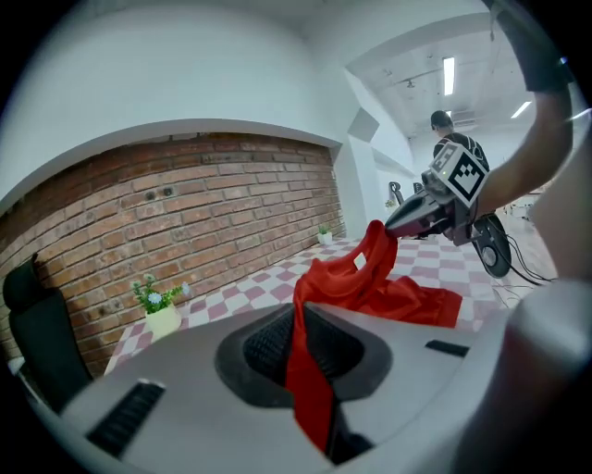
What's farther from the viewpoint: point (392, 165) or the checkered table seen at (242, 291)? point (392, 165)
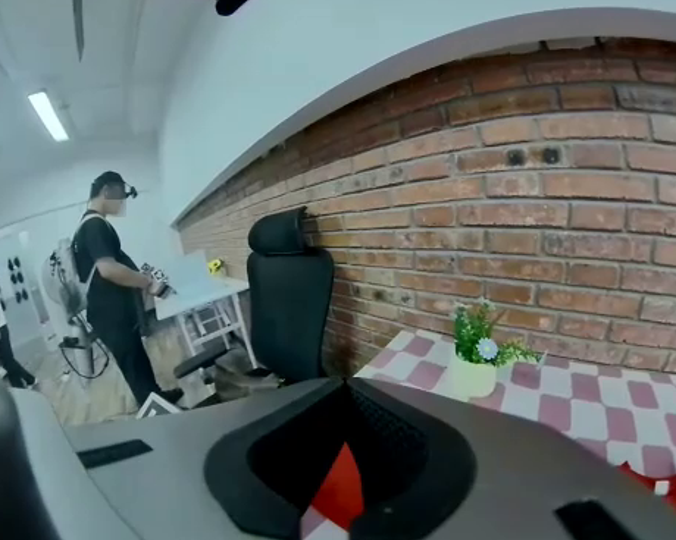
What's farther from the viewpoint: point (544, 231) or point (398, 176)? point (398, 176)
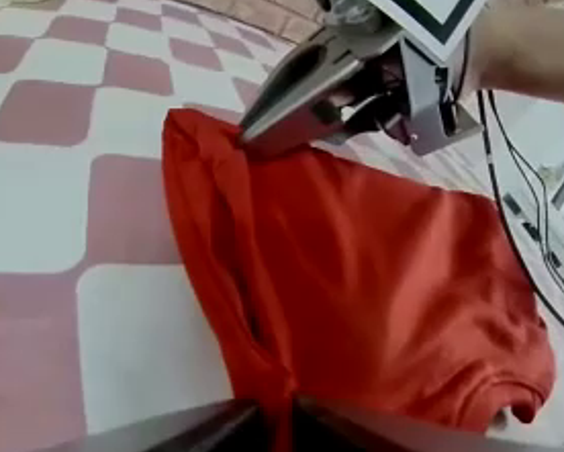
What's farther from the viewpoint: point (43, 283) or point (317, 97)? point (317, 97)
